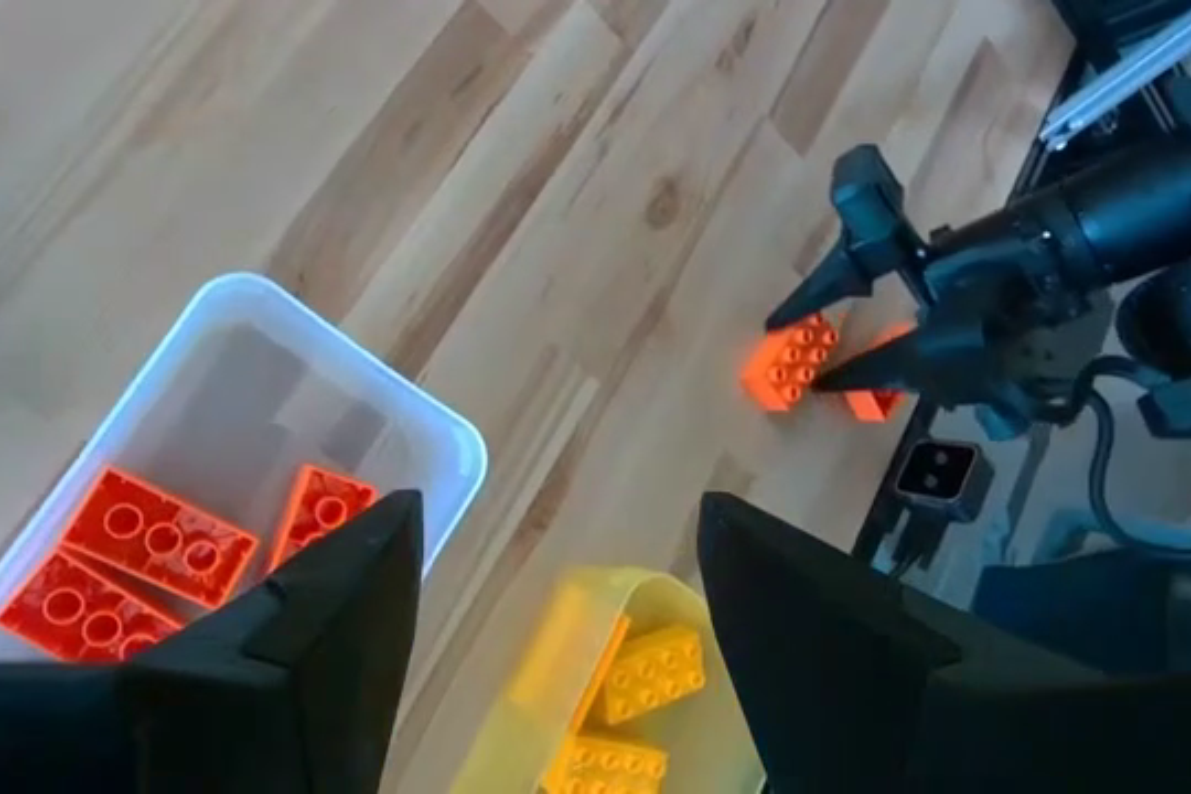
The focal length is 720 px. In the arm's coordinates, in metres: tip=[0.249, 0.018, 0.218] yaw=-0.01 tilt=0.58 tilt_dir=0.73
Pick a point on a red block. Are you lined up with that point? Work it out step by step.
Red block: at (334, 497)
Where the gripper would land: (303, 461)
Offset right in the picture ≈ 0.008 m
Offset up in the picture ≈ -0.014 m
Picture right, in the arm's axes = (cos(yaw), sin(yaw)) = (cos(-0.01), sin(-0.01)) = (1.000, -0.010)
Picture up, in the arm's axes = (-sin(yaw), cos(yaw)) = (0.010, 1.000)
Move = offset right × picture right + offset up × picture up = 0.008 × (1.000, -0.010) + (-0.014) × (0.010, 1.000) = (0.008, -0.014) m
Target = tip + move = (0.249, 0.018) + (0.008, -0.014) = (0.257, 0.004) m
Length of the move = √(0.008² + (-0.014)²) = 0.016 m
Lined up (within 0.02 m)? 0.016 < 0.02, so yes
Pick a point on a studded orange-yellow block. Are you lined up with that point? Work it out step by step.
Studded orange-yellow block: at (790, 356)
Where the gripper would land: (303, 461)
Offset right in the picture ≈ 0.288 m
Offset up in the picture ≈ 0.059 m
Picture right, in the arm's axes = (cos(yaw), sin(yaw)) = (cos(-0.01), sin(-0.01)) = (1.000, -0.010)
Picture up, in the arm's axes = (-sin(yaw), cos(yaw)) = (0.010, 1.000)
Move = offset right × picture right + offset up × picture up = 0.288 × (1.000, -0.010) + 0.059 × (0.010, 1.000) = (0.289, 0.056) m
Target = tip + move = (0.249, 0.018) + (0.289, 0.056) = (0.538, 0.074) m
Length of the move = √(0.289² + 0.056²) = 0.294 m
Lined up (within 0.02 m)? 0.294 ≥ 0.02, so no
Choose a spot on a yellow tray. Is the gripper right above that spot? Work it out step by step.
Yellow tray: at (695, 728)
Where the gripper would land: (303, 461)
Offset right in the picture ≈ 0.231 m
Offset up in the picture ≈ -0.166 m
Picture right, in the arm's axes = (cos(yaw), sin(yaw)) = (cos(-0.01), sin(-0.01)) = (1.000, -0.010)
Picture up, in the arm's axes = (-sin(yaw), cos(yaw)) = (0.010, 1.000)
Move = offset right × picture right + offset up × picture up = 0.231 × (1.000, -0.010) + (-0.166) × (0.010, 1.000) = (0.229, -0.168) m
Target = tip + move = (0.249, 0.018) + (0.229, -0.168) = (0.478, -0.150) m
Length of the move = √(0.229² + (-0.168)²) = 0.284 m
Lined up (within 0.02 m)? 0.284 ≥ 0.02, so no
